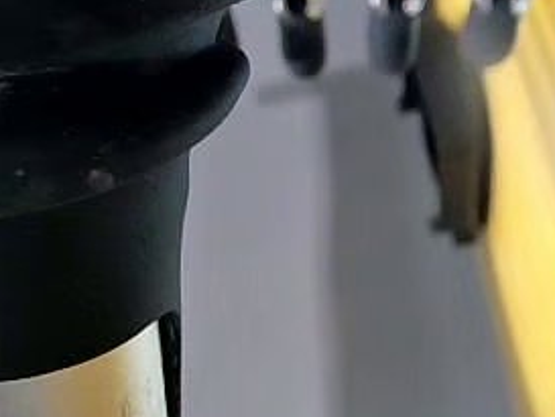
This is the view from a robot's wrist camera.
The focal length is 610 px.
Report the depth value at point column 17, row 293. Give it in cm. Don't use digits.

Eight centimetres

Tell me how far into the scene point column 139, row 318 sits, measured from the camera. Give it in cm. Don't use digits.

Nine centimetres

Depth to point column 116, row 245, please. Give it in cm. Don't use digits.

Eight centimetres

